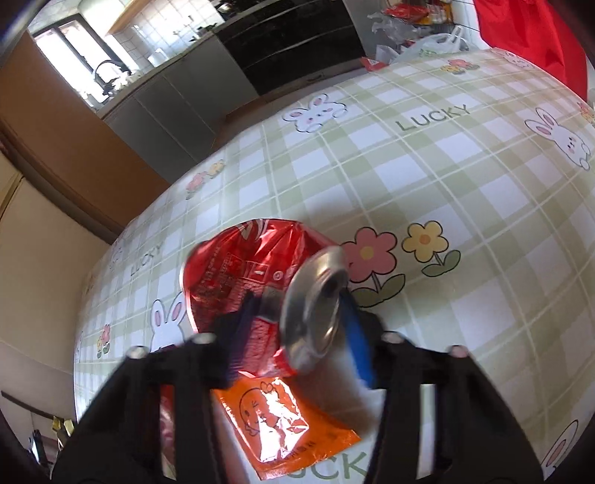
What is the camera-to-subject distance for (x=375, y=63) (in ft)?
2.871

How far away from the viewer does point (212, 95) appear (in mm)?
1501

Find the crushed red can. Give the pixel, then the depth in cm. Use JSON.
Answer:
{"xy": [260, 283], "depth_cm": 12.6}

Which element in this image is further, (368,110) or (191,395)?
(368,110)

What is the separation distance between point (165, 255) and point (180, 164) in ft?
3.399

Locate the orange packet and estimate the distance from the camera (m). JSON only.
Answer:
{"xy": [282, 420], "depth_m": 0.099}

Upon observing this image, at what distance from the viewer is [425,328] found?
0.107 meters

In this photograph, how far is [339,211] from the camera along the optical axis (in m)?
0.174

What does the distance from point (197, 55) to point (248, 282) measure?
1877mm

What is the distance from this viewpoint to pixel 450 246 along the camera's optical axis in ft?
0.399

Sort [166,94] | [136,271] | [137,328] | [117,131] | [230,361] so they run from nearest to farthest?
[230,361], [137,328], [136,271], [117,131], [166,94]

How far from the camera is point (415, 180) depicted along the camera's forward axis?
0.156 meters

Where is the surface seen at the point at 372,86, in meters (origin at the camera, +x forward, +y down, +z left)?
(0.252, -0.209, -0.103)

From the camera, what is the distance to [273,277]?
0.125m

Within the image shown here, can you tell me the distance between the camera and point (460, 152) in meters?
0.148

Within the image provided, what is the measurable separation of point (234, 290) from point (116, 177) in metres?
0.815

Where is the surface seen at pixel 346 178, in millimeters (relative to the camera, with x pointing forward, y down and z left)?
(187, -51, -41)

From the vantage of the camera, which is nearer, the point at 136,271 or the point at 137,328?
the point at 137,328

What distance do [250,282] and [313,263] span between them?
4.1 centimetres
